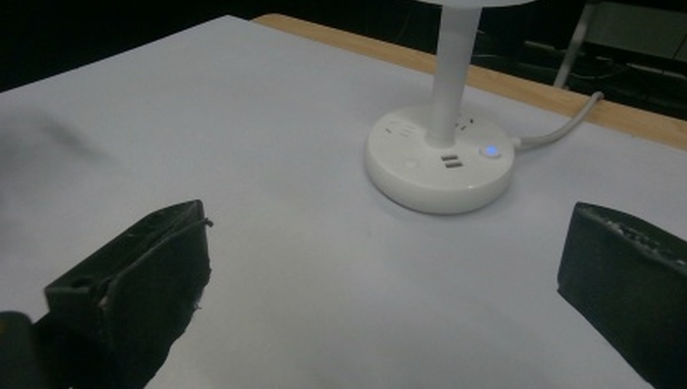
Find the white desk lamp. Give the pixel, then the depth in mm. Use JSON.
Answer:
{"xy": [441, 162], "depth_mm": 269}

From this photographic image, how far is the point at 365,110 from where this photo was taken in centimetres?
37.9

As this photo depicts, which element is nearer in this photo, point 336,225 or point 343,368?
point 343,368

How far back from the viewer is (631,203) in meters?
0.274

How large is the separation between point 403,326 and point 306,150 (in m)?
0.184

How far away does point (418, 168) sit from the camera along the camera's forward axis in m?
0.266

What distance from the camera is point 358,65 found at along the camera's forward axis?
18.02 inches

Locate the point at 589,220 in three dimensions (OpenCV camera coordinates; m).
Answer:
(0.054, 0.006, 0.079)

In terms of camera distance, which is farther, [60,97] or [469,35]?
[60,97]

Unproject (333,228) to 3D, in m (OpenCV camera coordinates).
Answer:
(-0.007, 0.025, 0.264)

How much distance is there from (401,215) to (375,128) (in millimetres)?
79

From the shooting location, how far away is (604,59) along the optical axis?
177.3cm

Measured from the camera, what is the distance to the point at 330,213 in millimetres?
275

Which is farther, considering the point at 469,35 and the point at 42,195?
the point at 42,195

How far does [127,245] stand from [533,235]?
0.847 ft

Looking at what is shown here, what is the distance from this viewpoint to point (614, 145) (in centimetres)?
32.7

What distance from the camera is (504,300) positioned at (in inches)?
8.59

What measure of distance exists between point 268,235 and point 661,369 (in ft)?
0.738
